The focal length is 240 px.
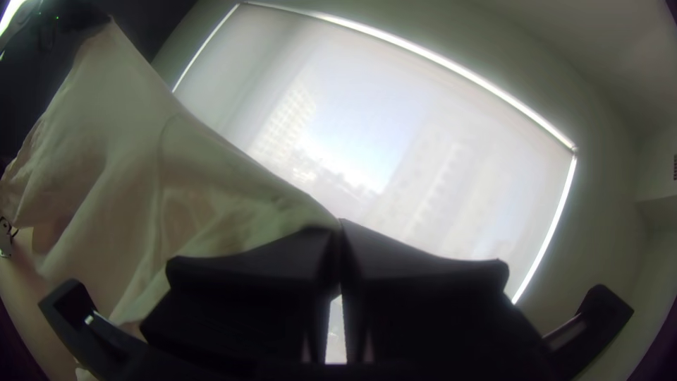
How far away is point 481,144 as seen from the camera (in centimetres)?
74.6

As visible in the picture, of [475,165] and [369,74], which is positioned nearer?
[475,165]

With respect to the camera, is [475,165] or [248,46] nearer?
[475,165]

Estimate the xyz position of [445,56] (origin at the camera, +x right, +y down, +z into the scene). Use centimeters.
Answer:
(41.6, -41.3, 82.4)

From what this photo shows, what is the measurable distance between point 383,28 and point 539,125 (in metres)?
0.756

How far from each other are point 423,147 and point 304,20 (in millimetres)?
809

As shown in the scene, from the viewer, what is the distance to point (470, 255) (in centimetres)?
68.9

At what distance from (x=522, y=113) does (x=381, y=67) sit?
591 millimetres

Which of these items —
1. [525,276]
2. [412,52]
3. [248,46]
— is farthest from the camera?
[248,46]

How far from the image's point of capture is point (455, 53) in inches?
32.14

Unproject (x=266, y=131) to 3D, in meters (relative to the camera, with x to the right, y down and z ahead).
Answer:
(-0.290, -0.121, 0.938)

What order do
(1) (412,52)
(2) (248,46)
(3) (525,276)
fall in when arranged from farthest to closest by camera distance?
1. (2) (248,46)
2. (1) (412,52)
3. (3) (525,276)

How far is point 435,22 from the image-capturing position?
861mm

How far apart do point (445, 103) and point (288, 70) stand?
0.652 meters

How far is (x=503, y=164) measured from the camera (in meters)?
0.714

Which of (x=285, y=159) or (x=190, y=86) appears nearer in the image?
(x=285, y=159)

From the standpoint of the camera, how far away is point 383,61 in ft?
2.897

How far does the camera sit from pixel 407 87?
33.17 inches

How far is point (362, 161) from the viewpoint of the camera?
83.2cm

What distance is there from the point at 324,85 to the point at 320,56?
14.3 centimetres

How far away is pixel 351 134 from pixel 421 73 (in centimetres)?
36.0

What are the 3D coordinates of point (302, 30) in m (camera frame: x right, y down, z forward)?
(-0.169, -0.609, 1.002)

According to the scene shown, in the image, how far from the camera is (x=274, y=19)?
106.2 centimetres
